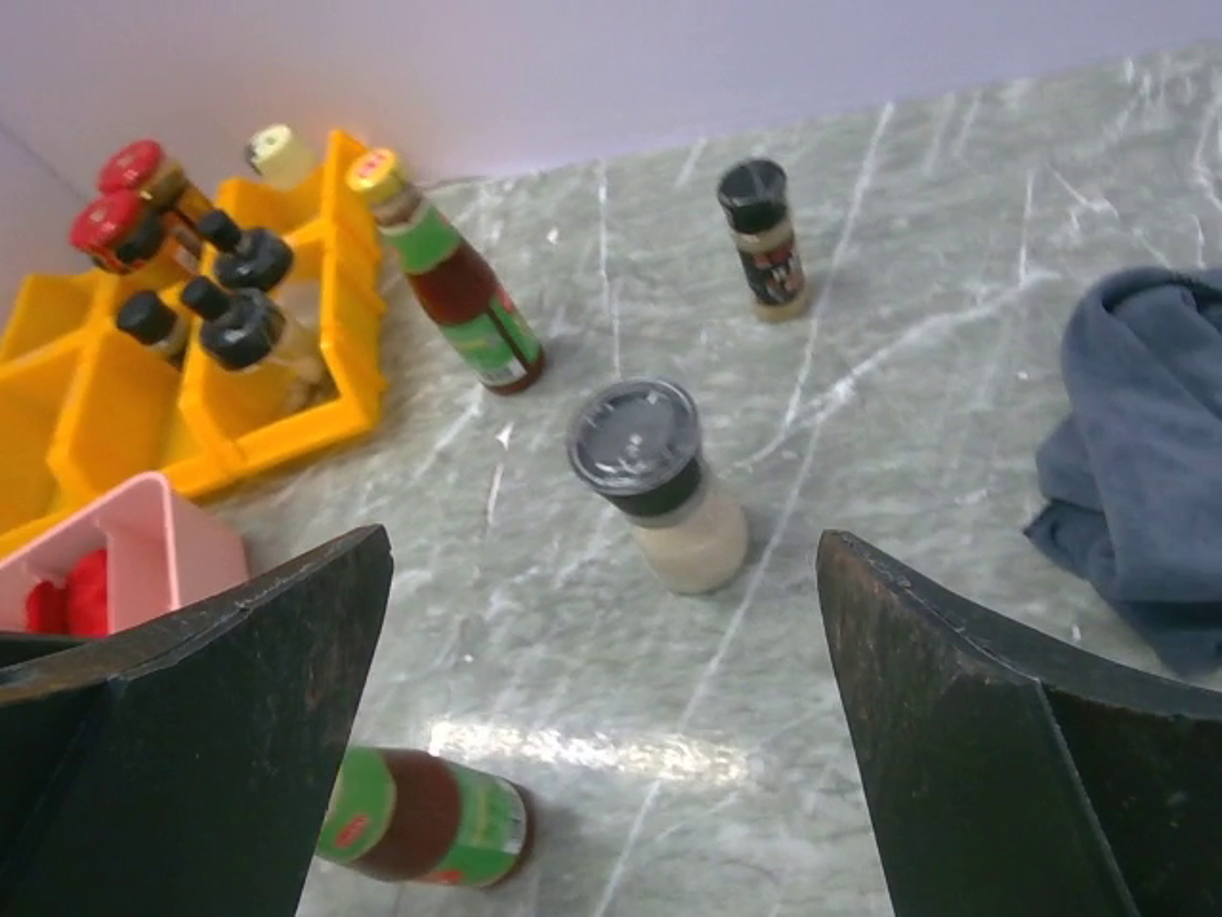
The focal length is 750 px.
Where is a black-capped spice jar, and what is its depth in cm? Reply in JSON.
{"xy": [753, 199], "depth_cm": 42.8}
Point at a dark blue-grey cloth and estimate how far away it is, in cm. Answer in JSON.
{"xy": [1131, 467], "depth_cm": 34.0}
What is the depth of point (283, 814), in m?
0.106
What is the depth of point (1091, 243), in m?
0.465
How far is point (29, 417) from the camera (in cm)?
67.6
